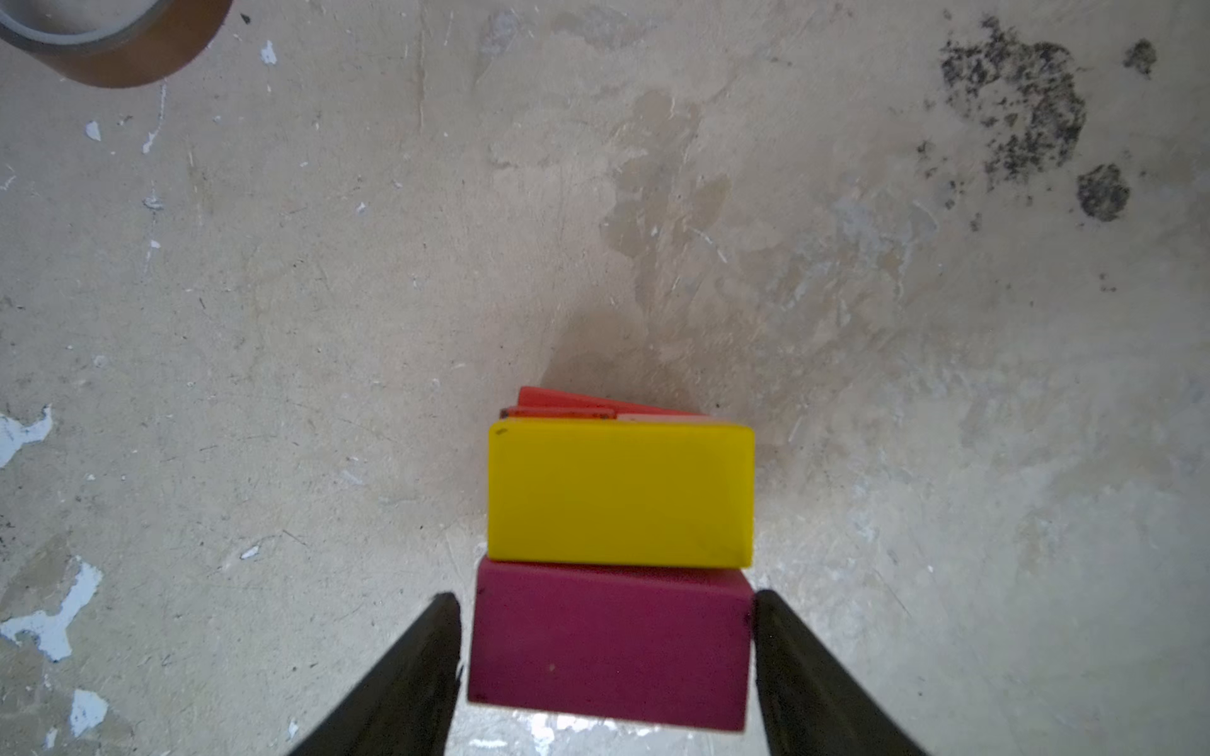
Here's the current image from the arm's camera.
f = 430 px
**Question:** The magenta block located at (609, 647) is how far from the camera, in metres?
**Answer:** The magenta block located at (609, 647) sits about 0.089 m away.

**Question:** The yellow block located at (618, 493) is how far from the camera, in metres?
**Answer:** The yellow block located at (618, 493) sits about 0.092 m away.

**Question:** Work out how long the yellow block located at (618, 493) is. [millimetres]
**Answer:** I make the yellow block located at (618, 493) about 57 mm.

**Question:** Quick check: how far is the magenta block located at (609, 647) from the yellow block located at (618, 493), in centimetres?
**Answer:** Approximately 3.0 cm.

